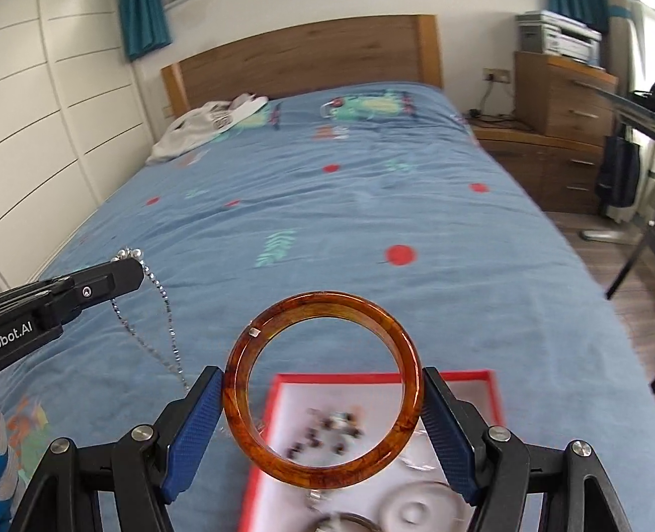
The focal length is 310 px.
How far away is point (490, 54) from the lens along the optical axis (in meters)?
1.251

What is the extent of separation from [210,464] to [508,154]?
1.598m

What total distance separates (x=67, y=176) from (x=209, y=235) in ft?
3.963

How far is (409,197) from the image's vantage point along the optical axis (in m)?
0.594

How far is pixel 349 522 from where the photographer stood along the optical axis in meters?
0.191

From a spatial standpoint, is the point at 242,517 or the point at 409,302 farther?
the point at 409,302

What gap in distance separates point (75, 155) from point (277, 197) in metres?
1.315

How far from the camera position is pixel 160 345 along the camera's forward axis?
1.212 feet

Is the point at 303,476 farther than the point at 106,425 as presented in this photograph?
No

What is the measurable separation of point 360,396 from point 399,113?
1.123m

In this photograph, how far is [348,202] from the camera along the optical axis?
603 mm

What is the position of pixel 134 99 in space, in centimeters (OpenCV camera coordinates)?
(-124.8, -112.6, 152.8)

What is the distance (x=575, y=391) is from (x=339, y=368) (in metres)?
0.266

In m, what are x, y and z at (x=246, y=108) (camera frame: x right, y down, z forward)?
(-0.366, -0.729, 1.264)

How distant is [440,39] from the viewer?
4.129 ft

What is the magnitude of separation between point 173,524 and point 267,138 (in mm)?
1166

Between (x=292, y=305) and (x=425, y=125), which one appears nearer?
(x=292, y=305)

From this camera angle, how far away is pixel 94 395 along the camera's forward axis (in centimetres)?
31.4

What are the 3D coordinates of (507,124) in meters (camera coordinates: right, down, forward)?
(0.935, -0.751, 1.298)

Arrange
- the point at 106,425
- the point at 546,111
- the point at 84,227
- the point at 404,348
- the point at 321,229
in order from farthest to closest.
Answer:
1. the point at 546,111
2. the point at 84,227
3. the point at 321,229
4. the point at 106,425
5. the point at 404,348

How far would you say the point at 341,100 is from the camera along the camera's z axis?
1187mm

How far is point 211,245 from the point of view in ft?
1.805

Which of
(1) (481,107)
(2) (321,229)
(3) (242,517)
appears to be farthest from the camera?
(1) (481,107)
